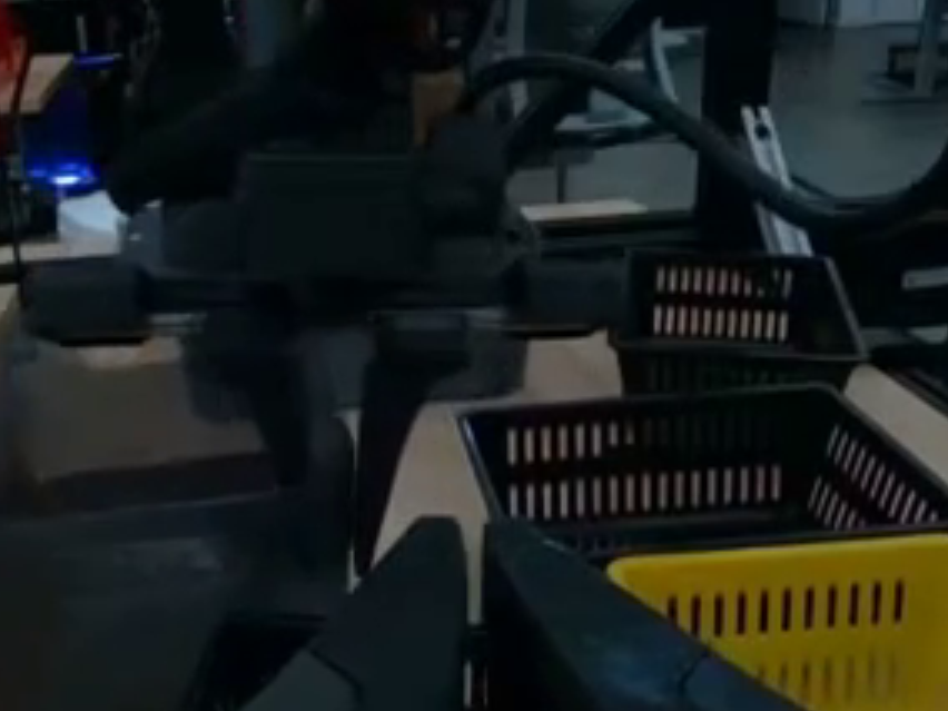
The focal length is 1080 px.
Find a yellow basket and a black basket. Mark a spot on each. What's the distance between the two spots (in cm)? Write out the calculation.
Yellow basket: at (889, 629), depth ≈ 33.3 cm
Black basket: at (749, 465), depth ≈ 44.9 cm
Offset in the image plane ≈ 4.3 cm
Depth offset = 44.9 − 33.3 = 11.6 cm
Straight-line distance = √(offset in the image plane² + depth offset²) = √(4.3² + 11.6²) = 12.4 cm
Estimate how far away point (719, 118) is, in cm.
73.7
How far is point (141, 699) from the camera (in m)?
0.34
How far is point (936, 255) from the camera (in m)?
0.78
